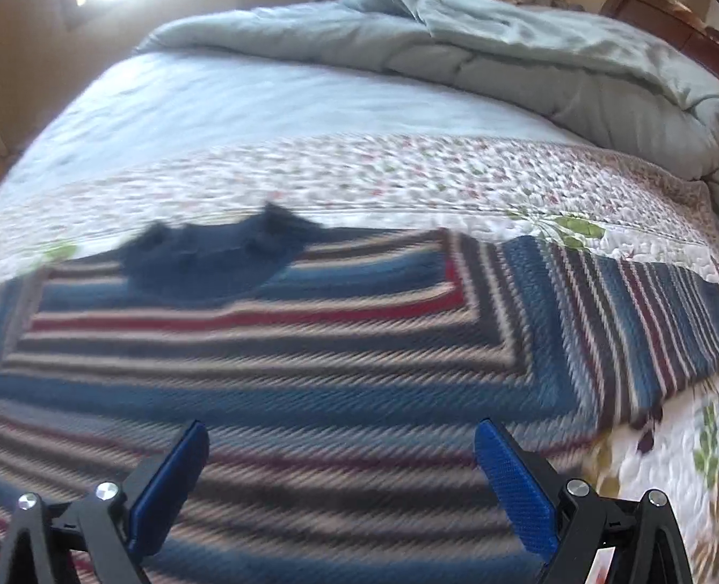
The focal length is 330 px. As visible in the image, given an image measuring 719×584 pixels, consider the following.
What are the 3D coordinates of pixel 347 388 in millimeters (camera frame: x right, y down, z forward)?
(-7, 57, 189)

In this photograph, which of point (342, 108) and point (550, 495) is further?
point (342, 108)

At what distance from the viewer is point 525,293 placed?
8.97 inches

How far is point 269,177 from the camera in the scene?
346 mm

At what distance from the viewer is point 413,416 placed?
179 mm

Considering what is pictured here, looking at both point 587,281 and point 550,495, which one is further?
point 587,281

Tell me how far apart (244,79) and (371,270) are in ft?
2.03

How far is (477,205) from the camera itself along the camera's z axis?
1.032 ft

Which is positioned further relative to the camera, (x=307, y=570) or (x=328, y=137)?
(x=328, y=137)

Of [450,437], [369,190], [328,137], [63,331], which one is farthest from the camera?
[328,137]

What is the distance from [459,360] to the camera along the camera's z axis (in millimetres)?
199

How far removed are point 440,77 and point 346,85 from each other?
0.596 ft

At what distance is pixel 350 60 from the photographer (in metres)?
0.58

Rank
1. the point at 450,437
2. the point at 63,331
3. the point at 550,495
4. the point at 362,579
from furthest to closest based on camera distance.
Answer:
1. the point at 63,331
2. the point at 450,437
3. the point at 362,579
4. the point at 550,495

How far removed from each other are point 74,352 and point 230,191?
0.756 feet

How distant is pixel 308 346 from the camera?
206mm

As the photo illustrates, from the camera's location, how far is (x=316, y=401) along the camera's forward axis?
0.604 feet

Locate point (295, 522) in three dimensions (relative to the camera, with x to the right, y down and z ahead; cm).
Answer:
(-3.3, 12.1, 14.2)

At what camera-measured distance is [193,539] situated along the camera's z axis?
12.8 cm

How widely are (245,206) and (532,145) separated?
0.39m

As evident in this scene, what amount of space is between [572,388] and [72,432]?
1.161 ft

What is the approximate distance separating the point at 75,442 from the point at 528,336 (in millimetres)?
333

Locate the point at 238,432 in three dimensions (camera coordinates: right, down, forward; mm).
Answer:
(-71, 81, 170)
